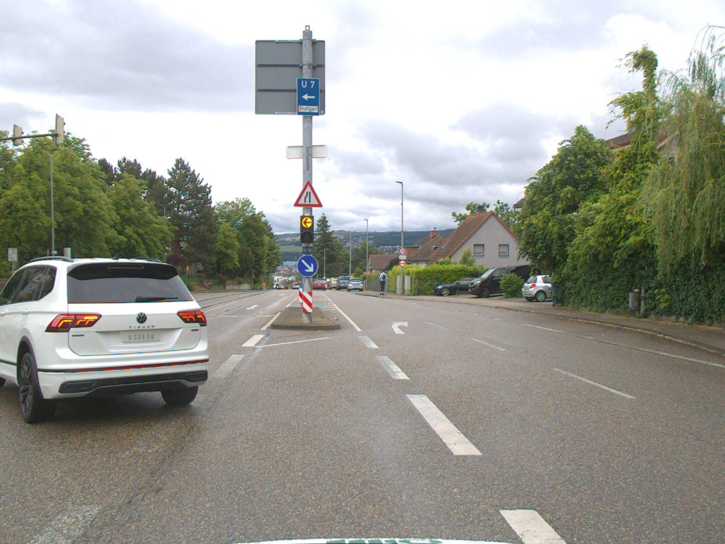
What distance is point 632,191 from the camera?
25428 mm

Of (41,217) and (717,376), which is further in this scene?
(41,217)

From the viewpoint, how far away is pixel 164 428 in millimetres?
6950

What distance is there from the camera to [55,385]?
269 inches

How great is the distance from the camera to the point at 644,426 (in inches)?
298

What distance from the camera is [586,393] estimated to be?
9.50 m

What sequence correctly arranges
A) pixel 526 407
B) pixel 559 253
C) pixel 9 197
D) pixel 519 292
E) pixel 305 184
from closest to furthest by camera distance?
1. pixel 526 407
2. pixel 305 184
3. pixel 559 253
4. pixel 9 197
5. pixel 519 292

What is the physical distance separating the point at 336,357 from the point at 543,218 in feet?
72.2

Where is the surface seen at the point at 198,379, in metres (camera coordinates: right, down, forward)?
(-1.62, 1.01, 7.19)

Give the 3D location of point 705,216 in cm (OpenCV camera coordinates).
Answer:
(861, -134, 1856)

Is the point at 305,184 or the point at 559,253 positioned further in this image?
the point at 559,253

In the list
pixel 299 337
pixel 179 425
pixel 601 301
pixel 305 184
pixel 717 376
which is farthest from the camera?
pixel 601 301

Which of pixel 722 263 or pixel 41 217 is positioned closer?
pixel 722 263

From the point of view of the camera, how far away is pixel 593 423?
760cm

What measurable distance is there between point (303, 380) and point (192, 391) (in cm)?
281

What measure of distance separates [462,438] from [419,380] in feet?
12.2

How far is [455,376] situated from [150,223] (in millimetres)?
62244

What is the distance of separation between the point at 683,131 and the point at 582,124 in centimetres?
1461

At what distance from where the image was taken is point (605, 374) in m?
11.5

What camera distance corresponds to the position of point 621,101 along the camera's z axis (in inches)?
1020

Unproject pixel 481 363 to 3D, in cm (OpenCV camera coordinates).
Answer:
(204, 150, 1264)

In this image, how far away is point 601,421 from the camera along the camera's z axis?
783 cm

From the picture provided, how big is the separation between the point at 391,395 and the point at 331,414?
1534 mm
